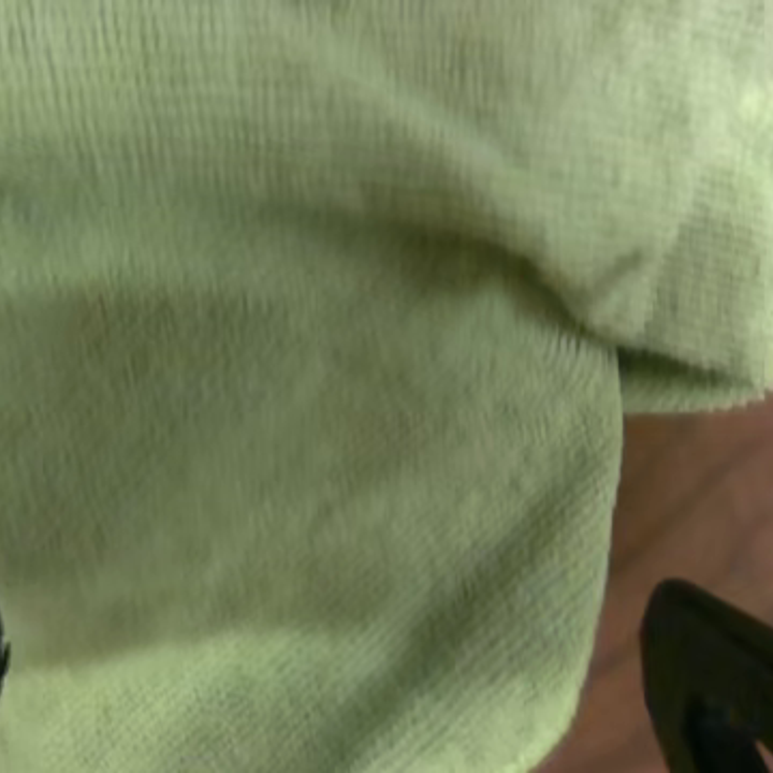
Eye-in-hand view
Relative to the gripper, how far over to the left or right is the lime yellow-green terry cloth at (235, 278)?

1.1 centimeters left

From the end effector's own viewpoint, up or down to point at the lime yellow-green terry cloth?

Up

